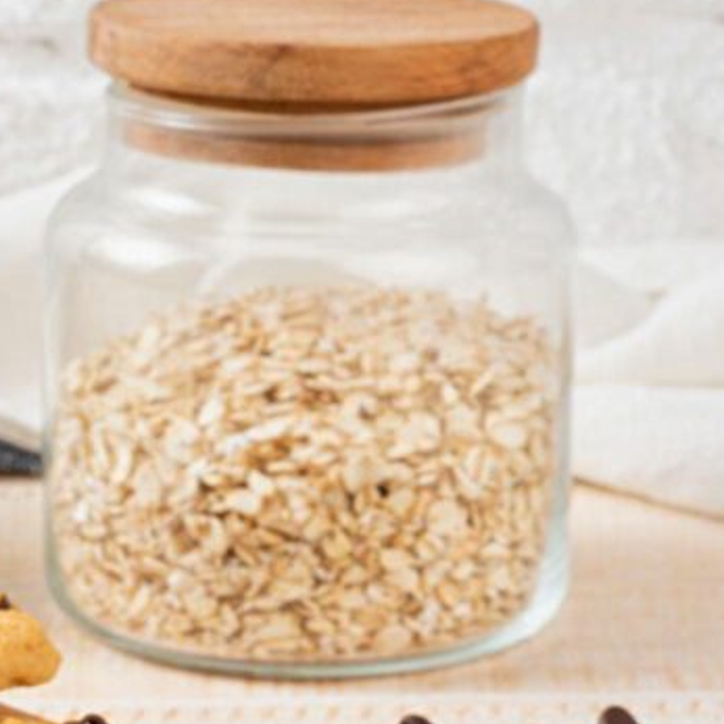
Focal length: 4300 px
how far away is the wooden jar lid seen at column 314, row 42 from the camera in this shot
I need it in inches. About 26.8 in
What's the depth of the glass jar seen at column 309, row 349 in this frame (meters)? About 0.704 m
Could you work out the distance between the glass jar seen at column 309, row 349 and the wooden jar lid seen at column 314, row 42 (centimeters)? About 5.2 cm
